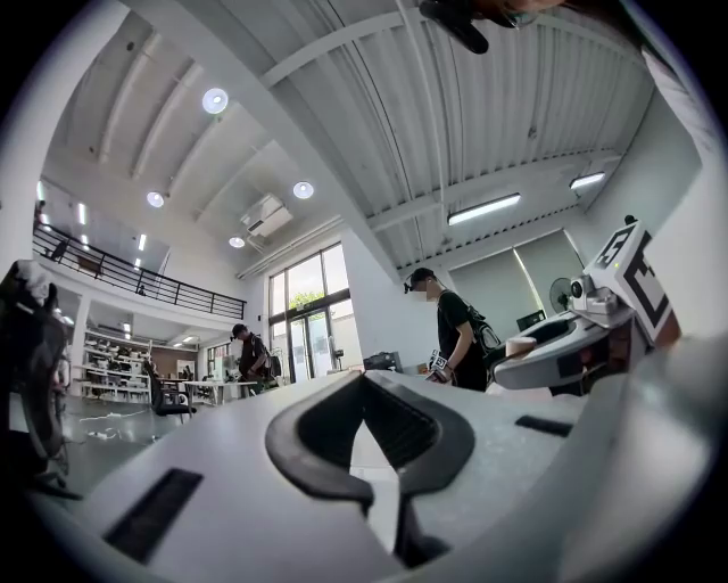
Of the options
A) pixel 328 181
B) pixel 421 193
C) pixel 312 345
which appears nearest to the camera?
pixel 328 181

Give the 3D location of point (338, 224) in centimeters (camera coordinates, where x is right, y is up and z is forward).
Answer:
(-78.4, 203.3, 534.5)

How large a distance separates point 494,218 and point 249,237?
734.2cm

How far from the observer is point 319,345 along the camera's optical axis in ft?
16.345

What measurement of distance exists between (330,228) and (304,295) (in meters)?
2.452

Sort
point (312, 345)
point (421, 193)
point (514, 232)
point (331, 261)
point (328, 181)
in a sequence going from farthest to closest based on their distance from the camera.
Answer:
point (331, 261), point (312, 345), point (514, 232), point (421, 193), point (328, 181)

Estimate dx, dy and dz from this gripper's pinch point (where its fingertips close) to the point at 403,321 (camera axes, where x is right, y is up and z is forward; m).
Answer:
(0.932, -0.745, 3.719)

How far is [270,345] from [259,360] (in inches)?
167.95

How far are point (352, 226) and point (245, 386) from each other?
7.785ft

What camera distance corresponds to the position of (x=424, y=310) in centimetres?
371.5

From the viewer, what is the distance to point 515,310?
3100 mm

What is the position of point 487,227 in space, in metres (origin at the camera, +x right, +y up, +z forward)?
(2.771, 1.332, 3.178)

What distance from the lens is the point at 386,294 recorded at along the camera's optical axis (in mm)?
4179

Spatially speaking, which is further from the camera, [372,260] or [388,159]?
[372,260]

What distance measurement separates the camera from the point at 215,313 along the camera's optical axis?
16.131ft

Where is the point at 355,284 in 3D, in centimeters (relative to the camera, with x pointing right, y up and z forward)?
(-19.1, 8.3, 460.3)

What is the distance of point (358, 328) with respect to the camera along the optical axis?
4.197 m

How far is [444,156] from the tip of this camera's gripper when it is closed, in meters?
2.371

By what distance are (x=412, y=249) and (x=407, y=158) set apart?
6.635 ft

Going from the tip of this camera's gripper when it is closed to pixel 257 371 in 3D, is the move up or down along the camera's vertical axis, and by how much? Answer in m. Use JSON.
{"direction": "down", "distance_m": 1.071}

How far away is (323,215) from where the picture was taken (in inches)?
214.77

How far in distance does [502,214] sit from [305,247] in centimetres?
579.2

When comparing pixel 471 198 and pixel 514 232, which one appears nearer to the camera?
pixel 471 198

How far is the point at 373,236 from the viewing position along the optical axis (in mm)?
2373

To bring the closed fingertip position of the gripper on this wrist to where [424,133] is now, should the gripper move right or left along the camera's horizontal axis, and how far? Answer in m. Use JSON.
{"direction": "right", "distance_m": 0.632}

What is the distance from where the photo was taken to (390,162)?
1634 millimetres

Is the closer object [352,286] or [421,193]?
[421,193]
